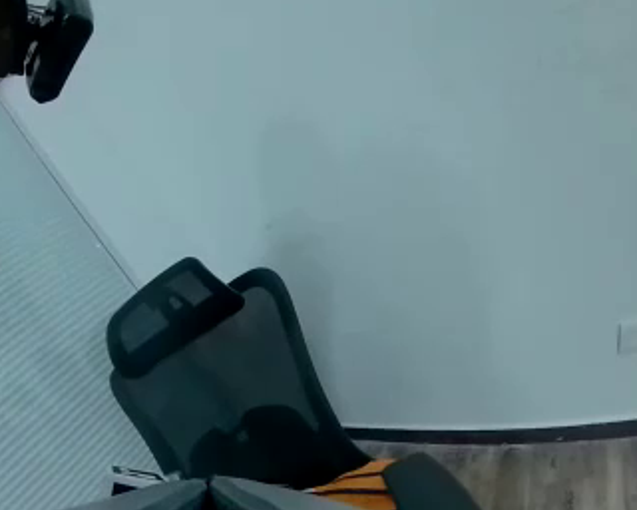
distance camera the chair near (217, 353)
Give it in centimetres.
61.3 cm.
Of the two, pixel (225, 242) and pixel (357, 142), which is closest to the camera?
Pixel (357, 142).
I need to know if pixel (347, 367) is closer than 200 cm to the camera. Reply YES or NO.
YES.
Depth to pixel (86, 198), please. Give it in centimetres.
76.9 cm.
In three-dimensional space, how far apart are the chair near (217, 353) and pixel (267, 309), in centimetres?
15.0 cm.
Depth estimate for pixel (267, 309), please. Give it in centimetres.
65.3 cm.
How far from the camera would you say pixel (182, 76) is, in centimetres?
73.2 cm.
